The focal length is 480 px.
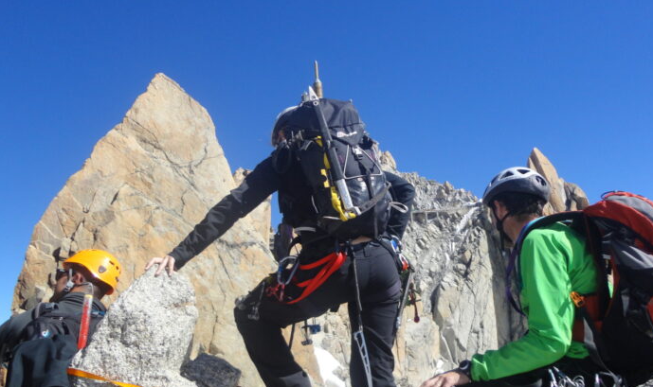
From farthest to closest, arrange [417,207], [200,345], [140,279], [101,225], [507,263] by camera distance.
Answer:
[417,207], [101,225], [200,345], [140,279], [507,263]

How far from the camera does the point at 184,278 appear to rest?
15.8 feet

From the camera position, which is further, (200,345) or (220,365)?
(200,345)

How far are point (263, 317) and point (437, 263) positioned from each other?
101 feet

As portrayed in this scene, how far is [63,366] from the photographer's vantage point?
432cm

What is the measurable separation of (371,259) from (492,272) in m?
32.8

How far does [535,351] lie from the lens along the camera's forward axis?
314 centimetres

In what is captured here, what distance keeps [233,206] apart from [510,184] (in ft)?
8.87

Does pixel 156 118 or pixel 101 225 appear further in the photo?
pixel 156 118

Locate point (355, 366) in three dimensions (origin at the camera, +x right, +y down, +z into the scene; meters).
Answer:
(0.27, 1.58, 4.34)

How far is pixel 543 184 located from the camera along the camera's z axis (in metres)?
4.15

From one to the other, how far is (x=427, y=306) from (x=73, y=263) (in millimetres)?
27510

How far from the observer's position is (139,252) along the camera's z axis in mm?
9857

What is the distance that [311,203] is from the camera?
4.87m

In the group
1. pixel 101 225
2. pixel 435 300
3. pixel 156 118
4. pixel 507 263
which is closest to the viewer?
pixel 507 263

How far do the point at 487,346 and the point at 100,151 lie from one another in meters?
26.9

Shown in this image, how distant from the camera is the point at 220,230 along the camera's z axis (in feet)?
16.3

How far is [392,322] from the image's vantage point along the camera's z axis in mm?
4569

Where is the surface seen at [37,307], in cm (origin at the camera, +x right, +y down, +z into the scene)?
(-294, 117, 488)

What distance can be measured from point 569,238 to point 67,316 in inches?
186

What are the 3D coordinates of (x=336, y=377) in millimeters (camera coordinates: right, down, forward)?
(300, 5350, 13827)

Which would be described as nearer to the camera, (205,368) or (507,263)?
(507,263)

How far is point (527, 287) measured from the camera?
325 centimetres
